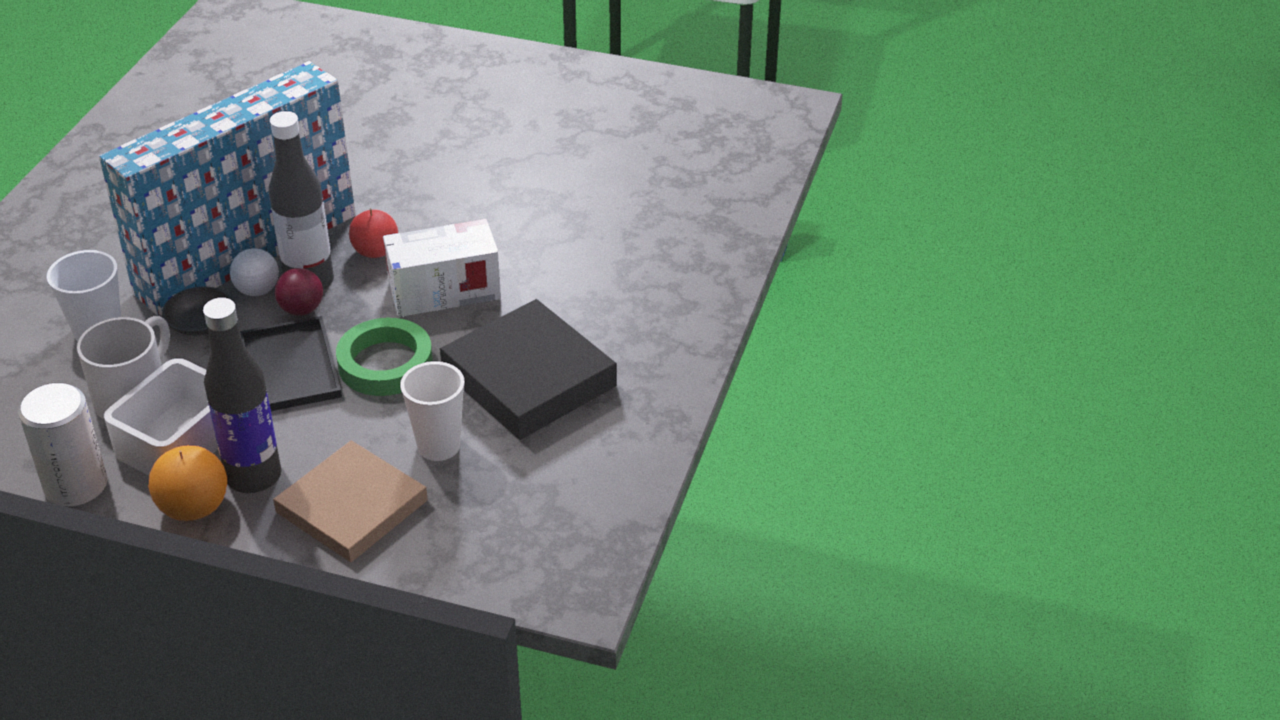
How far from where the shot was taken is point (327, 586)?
4.183 feet

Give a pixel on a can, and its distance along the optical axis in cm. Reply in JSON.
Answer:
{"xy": [63, 444], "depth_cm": 175.6}

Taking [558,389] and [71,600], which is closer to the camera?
[71,600]

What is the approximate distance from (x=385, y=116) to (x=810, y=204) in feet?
5.136

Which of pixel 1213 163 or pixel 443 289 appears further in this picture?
pixel 1213 163

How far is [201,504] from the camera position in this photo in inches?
69.60

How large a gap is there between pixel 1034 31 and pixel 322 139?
264.7 centimetres

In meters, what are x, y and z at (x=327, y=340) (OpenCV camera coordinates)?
(-0.361, -0.023, 2.000)

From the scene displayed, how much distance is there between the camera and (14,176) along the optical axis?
12.538 ft

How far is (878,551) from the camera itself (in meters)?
3.007

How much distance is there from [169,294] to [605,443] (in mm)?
564

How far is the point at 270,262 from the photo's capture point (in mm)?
2053

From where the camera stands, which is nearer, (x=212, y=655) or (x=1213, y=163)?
(x=212, y=655)

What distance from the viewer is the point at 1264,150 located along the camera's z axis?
3.916 meters

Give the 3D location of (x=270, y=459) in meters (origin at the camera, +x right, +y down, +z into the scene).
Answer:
(-0.389, 0.105, 1.822)

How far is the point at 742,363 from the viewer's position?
3370mm

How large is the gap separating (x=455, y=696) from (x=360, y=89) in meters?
1.302

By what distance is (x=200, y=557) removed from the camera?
1.296m
